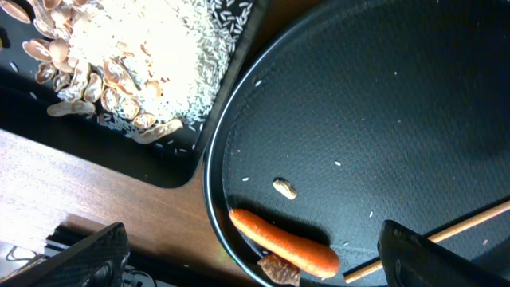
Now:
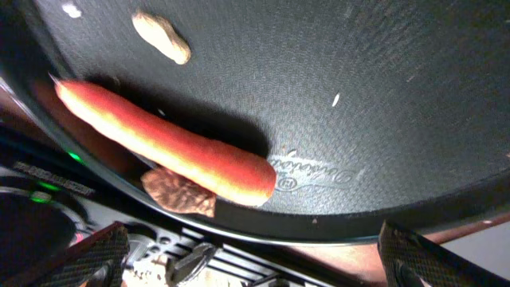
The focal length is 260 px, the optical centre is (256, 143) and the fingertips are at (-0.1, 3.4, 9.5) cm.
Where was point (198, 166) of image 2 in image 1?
[297, 253]
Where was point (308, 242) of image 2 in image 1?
out of view
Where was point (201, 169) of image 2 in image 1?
[299, 255]
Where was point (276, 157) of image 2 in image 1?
[335, 246]
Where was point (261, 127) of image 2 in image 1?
[328, 229]
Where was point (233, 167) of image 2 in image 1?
[315, 253]
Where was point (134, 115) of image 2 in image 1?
[264, 226]
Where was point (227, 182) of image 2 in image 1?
[313, 263]
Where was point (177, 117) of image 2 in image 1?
[285, 226]
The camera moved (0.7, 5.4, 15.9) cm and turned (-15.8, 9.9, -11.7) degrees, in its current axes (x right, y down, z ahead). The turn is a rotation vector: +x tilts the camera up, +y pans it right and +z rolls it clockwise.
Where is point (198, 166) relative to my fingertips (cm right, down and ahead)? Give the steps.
Match in image 1: (297, 253)
Lens distortion: too large to triangulate
Depth by eye ≈ 15.2 cm
Right of the camera = (x - centre x) × depth / focal length = (198 - 256) × 15.2 / 260 = -3.4 cm
Down from the camera = (y - centre y) × depth / focal length = (166 - 143) × 15.2 / 260 = 1.3 cm
Offset = (right, down, depth) - fingertips = (-3.4, 1.3, 15.2) - (-0.1, 3.4, 9.5) = (-3.3, -2.1, 5.7) cm
Between the fingers? no
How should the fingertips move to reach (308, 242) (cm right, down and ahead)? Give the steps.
Match in image 1: out of view, so can't triangulate
Depth by eye ≈ 22.9 cm
Right of the camera = (x - centre x) × depth / focal length = (308 - 256) × 22.9 / 260 = 4.6 cm
Down from the camera = (y - centre y) × depth / focal length = (242 - 143) × 22.9 / 260 = 8.7 cm
Offset = (right, down, depth) - fingertips = (4.6, 8.7, 22.9) - (-0.1, 3.4, 9.5) = (4.7, 5.3, 13.4) cm
Between the fingers? no
